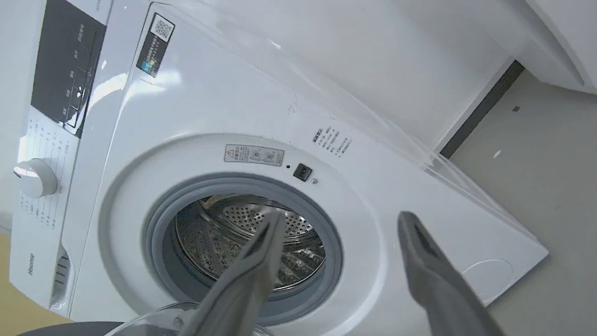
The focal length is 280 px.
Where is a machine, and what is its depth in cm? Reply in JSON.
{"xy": [178, 145], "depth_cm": 38.6}
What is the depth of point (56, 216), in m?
0.43
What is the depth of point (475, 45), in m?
0.79
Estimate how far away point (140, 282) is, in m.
0.51
